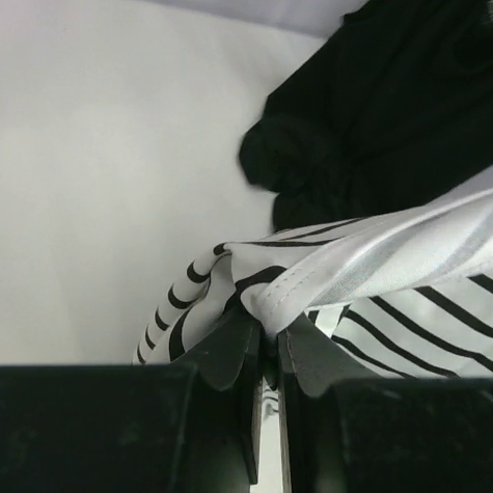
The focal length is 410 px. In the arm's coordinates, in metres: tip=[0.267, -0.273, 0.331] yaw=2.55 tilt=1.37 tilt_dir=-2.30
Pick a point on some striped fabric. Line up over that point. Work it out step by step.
Striped fabric: pixel (399, 270)
Going straight down, the gripper lands at: (269, 296)
Gap right in the picture ≈ 0.013 m
Gap up in the picture ≈ -0.003 m
Picture right, in the arm's axes = (cos(yaw), sin(yaw)) = (cos(2.55), sin(2.55)) = (-0.830, 0.558)
Picture up, in the arm's axes = (-sin(yaw), cos(yaw)) = (-0.558, -0.830)
Move = gap right · picture right + gap up · picture up = 0.013 · (-0.830, 0.558) + (-0.003) · (-0.558, -0.830) = (-0.009, 0.010) m
New position = tip + move = (0.267, -0.273) + (-0.009, 0.010) = (0.258, -0.263) m
Length of the move = √((-0.009)² + 0.010²) = 0.013 m
Lined up already (within 0.02 m)? 0.013 < 0.02, so yes
